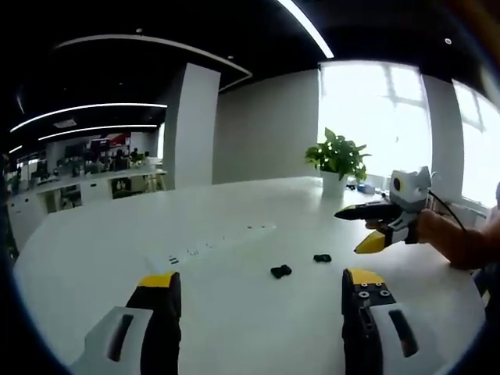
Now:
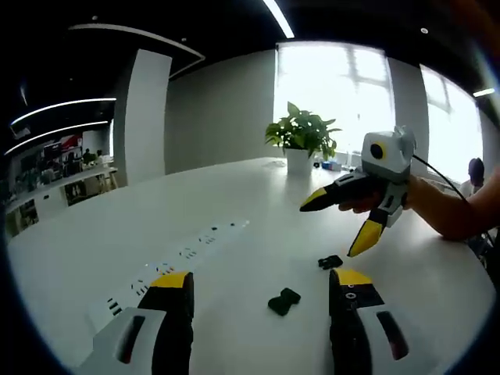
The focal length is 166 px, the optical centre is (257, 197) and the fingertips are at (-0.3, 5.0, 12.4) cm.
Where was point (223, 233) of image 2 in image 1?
[251, 233]
